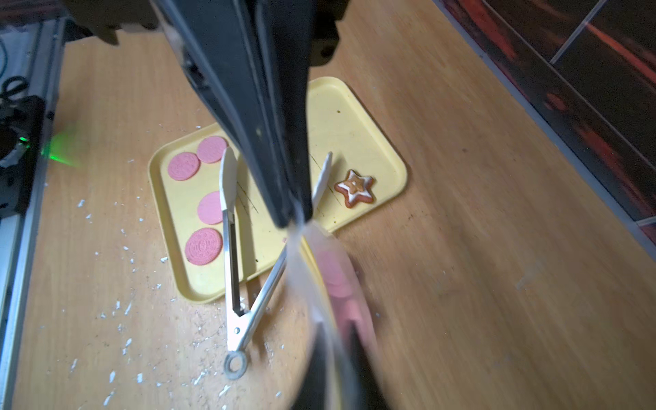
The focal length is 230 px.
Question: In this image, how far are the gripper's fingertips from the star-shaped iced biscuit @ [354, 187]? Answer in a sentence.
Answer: From the fingertips, the distance to the star-shaped iced biscuit @ [354, 187] comes to 21.0 centimeters.

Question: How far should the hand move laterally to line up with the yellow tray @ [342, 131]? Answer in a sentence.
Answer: Relative to the jaws, the side-to-side position of the yellow tray @ [342, 131] is 1.3 centimeters right.

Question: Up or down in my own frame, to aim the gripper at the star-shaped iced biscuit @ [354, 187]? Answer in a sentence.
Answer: For pointing at the star-shaped iced biscuit @ [354, 187], the required vertical shift in the gripper's own frame is down.

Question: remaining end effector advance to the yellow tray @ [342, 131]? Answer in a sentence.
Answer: Moving straight along its axis, the tool tip reaches the level of the yellow tray @ [342, 131] after 28.7 centimeters.

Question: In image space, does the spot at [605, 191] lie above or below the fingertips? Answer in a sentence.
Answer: The spot at [605, 191] appears above the fingertips in the 2D image.

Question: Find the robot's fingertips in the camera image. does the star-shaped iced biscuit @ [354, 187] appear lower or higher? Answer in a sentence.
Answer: The star-shaped iced biscuit @ [354, 187] is higher in the camera image.

